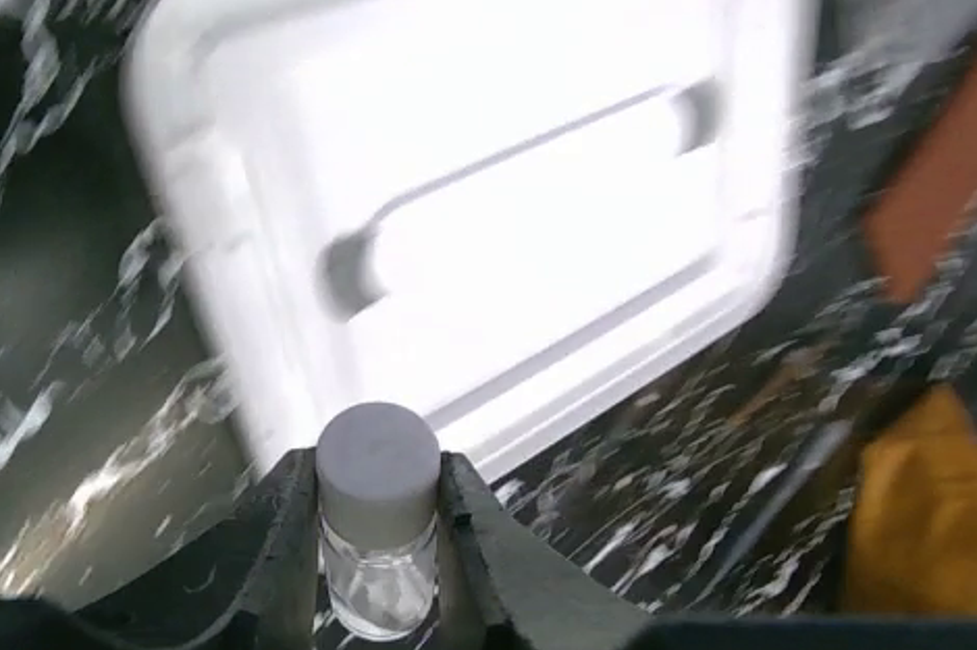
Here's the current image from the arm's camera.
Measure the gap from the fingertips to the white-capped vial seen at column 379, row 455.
0.012 m

